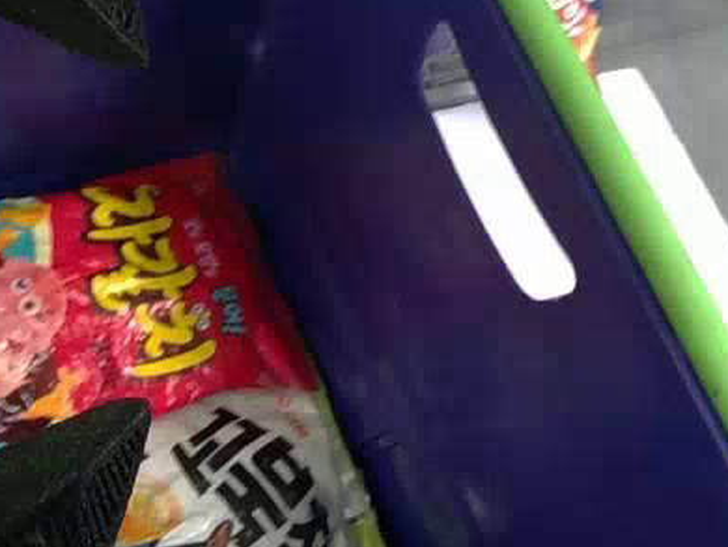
Taking pixel <469, 353> as the closer one, how much farther is pixel <172, 215>? (in centimetres) Round it.
It's 13 centimeters deeper.
Give the depth of pixel <585, 182> relative to the camera. (in centimetres) Round it.
Maybe 23 centimeters.
How much distance separates the camera from pixel <613, 398>? (in centimetres) Round it.
The camera is 25 centimeters from pixel <613, 398>.
For this image, determine the depth of pixel <86, 182>. (in centimetres) Round it.
It's roughly 47 centimeters from the lens.
How far back from the lens is pixel <357, 96>? (in centimetres) Round it.
About 34 centimeters from the camera.
the depth at pixel <94, 359>? (in centimetres) Round it.
Estimated at 40 centimeters.
What distance separates pixel <585, 182> from pixel <613, 398>? (in centimetres) Round it.
Around 8 centimeters.
How far is pixel <357, 96> away from pixel <172, 215>? (in centimetres) Round it.
Roughly 16 centimeters.
